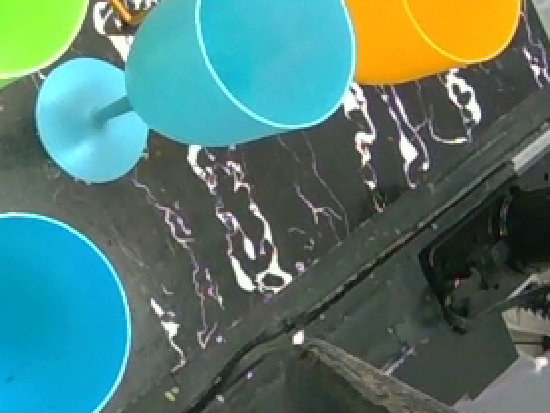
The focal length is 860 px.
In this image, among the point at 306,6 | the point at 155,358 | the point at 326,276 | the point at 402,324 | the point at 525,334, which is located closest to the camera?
the point at 306,6

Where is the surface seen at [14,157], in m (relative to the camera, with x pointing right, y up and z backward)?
(-0.144, 0.028, -0.468)

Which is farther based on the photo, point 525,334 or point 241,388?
point 525,334

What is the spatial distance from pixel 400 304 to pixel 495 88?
0.203m

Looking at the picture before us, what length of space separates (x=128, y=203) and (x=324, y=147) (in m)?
0.163

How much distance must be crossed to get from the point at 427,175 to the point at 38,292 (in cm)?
40.0

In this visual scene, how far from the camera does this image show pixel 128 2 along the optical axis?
530mm

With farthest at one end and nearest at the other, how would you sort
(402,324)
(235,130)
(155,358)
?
(402,324), (155,358), (235,130)

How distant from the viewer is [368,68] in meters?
0.476

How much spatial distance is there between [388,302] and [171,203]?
0.191 m

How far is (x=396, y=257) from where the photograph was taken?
65.6 centimetres

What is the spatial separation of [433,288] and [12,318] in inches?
15.24

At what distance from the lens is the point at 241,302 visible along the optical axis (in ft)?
1.831

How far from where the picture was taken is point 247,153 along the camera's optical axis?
1.888ft

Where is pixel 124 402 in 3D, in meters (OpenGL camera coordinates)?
(-0.086, -0.114, -0.494)

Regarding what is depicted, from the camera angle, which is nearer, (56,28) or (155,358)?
(56,28)

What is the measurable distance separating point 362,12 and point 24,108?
186mm

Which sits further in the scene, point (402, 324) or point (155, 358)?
point (402, 324)

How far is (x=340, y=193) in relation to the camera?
0.625 m

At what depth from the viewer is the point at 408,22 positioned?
1.425 ft

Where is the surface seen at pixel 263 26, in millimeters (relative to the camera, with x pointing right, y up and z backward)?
(-7, 84, -422)

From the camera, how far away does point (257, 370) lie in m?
0.564

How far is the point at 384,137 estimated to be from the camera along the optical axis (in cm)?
65.8
